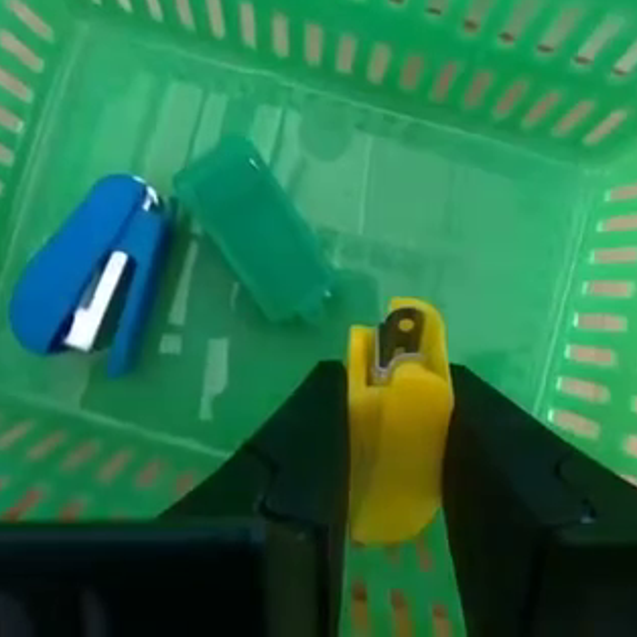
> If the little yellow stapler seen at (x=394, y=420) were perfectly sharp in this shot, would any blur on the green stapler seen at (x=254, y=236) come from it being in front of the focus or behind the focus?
Behind the focus.
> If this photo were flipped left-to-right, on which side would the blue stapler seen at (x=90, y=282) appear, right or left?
Right.
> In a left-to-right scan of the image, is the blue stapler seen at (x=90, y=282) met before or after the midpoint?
Before.
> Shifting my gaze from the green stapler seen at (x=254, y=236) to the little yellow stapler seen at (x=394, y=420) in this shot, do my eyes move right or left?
Right.
